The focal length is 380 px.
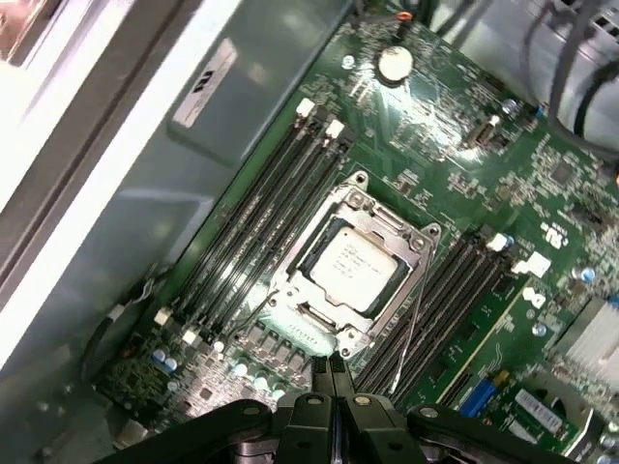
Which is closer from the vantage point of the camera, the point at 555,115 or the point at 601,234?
the point at 555,115

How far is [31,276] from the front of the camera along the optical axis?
8.9 centimetres

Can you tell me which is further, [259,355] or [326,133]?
[259,355]

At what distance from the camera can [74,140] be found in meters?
0.085

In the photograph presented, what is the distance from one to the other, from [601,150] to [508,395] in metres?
0.155

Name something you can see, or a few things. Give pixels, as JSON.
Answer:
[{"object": "thin wire lever", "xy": [405, 347]}]

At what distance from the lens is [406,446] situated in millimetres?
85

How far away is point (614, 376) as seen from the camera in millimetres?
239

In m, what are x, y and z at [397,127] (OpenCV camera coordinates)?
(0.054, -0.068, 0.232)

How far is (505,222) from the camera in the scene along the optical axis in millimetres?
237

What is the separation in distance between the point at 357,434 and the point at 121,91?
0.099m

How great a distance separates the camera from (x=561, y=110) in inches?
9.53

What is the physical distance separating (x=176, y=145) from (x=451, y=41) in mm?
199

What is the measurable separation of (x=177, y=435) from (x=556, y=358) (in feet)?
0.809

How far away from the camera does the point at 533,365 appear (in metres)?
0.244

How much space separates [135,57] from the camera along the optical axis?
0.273ft

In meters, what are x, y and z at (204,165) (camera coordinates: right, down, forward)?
(-0.047, -0.034, 0.175)
